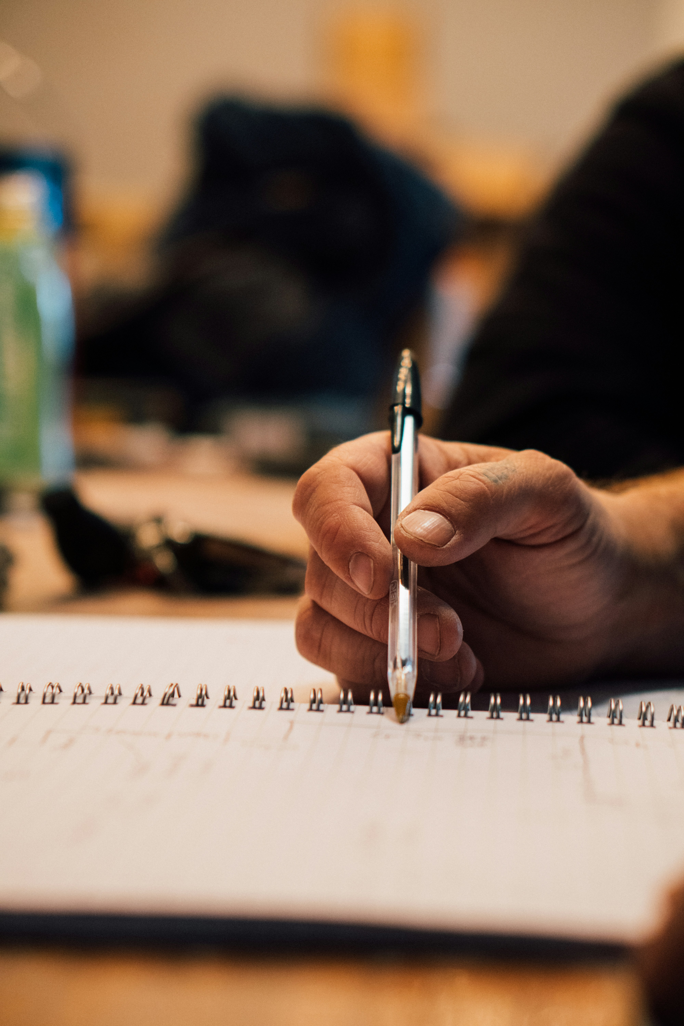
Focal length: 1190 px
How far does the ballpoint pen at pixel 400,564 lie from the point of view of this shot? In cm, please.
45.7 centimetres.
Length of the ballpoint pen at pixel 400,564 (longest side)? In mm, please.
143 millimetres.
